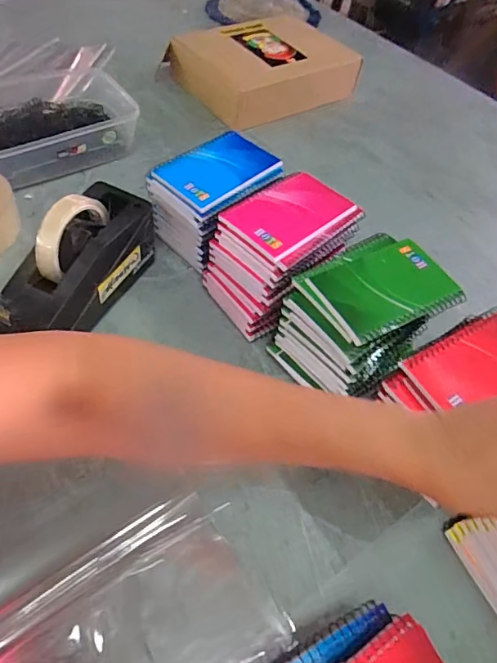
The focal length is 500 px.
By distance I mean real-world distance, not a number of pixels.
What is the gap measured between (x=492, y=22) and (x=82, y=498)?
2.349 m

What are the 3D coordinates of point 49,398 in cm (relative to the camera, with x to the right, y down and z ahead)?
(-10.3, 3.4, 25.5)

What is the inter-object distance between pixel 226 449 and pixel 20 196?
1.762 feet

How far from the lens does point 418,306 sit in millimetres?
468

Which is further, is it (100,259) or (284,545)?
(100,259)

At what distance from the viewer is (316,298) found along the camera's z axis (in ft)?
1.502

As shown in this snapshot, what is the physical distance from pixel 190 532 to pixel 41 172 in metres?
0.501

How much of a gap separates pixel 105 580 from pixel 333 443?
233 mm

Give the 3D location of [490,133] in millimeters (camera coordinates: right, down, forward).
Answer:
(448, -370, 916)

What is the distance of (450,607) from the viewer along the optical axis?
1.394 feet

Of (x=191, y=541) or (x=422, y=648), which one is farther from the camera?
(x=191, y=541)

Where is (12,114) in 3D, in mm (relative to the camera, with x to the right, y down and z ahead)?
(-344, -318, 681)

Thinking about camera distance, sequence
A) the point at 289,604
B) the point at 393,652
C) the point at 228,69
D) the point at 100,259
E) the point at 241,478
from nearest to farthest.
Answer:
the point at 393,652, the point at 289,604, the point at 241,478, the point at 100,259, the point at 228,69

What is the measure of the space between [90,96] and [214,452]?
26.72 inches

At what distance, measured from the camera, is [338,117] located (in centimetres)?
80.7

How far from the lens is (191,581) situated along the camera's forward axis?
1.340 feet

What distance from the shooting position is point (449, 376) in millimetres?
417

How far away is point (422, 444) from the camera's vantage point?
28.3cm

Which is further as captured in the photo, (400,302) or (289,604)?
(400,302)

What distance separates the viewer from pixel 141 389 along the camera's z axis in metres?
0.283

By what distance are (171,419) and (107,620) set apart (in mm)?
202

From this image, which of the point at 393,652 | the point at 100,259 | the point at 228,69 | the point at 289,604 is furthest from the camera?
the point at 228,69

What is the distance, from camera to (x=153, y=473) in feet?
1.452
